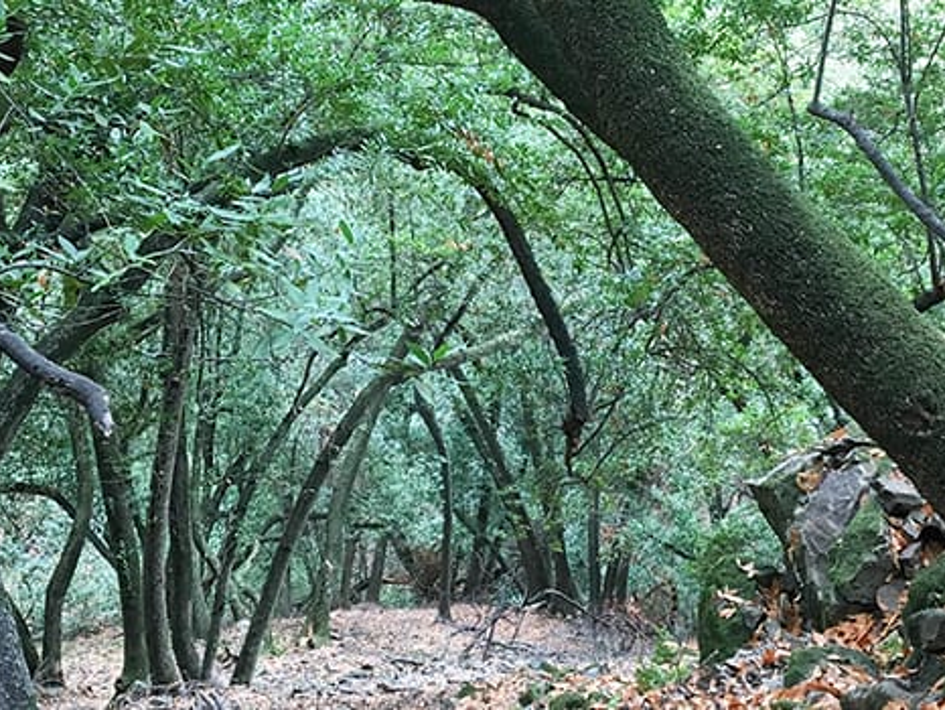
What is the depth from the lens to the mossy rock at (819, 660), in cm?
416.4
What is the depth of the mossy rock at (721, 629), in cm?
516.4
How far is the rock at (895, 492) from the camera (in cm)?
485.5
